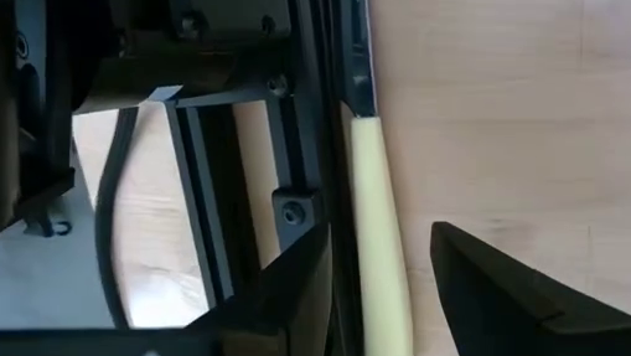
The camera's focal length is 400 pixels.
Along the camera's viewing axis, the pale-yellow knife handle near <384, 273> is 15.6 cm out.
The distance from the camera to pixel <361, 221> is 15.2 cm.
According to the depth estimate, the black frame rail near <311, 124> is 13.9 cm from the camera.
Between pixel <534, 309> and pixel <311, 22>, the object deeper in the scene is pixel <311, 22>.
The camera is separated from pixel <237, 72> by 12.2 cm.
